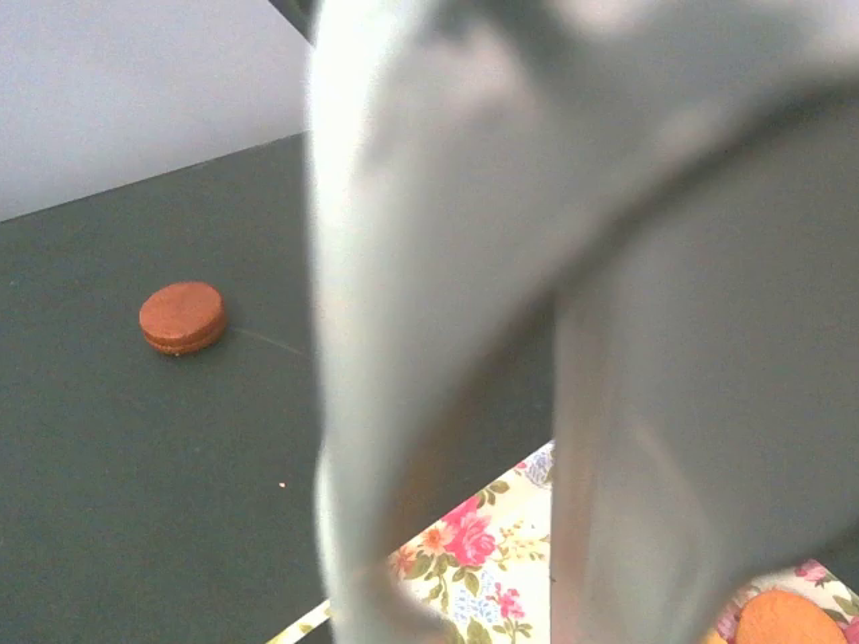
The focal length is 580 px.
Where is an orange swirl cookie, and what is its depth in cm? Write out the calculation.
Location: (781, 616)
Edge pixels: (740, 616), (828, 616)
Size in the image = 828 - 740 = 88 px
Real size: about 3.4 cm
Depth = focal length * real size / size in the image = 580 * 3.4 / 88 = 22.4 cm
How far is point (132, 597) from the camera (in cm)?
22.9
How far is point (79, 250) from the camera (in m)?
0.376
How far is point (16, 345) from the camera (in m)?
0.319
